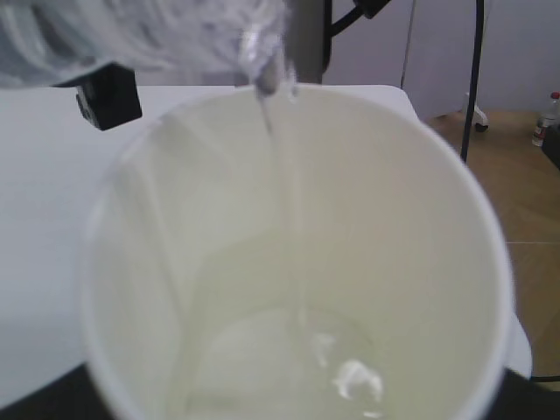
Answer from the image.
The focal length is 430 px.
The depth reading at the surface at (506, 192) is 153 cm.
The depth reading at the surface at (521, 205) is 146 cm.
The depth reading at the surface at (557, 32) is 169 cm.
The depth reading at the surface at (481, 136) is 184 cm.
